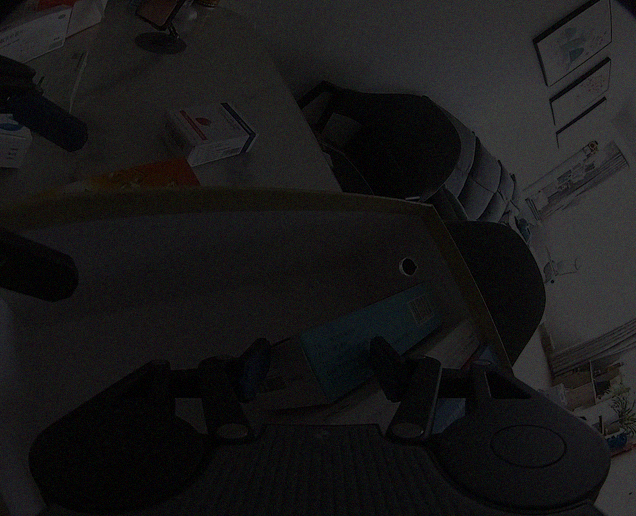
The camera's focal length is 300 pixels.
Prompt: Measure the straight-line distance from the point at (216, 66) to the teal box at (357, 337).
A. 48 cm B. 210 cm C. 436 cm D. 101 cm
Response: A

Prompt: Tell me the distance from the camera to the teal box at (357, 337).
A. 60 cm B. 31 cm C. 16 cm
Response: C

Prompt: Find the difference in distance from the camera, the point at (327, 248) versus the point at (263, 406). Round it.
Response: 5 cm.

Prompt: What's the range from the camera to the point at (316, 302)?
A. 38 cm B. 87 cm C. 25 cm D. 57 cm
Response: C

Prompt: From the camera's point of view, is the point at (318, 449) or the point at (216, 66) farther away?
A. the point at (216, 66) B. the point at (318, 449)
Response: A

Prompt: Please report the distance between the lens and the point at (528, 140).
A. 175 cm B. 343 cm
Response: A

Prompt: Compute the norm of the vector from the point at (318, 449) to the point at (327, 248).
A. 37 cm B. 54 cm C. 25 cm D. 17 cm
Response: D

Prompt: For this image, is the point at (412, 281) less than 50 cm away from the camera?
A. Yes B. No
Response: A

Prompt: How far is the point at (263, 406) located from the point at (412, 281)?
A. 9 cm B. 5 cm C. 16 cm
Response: C

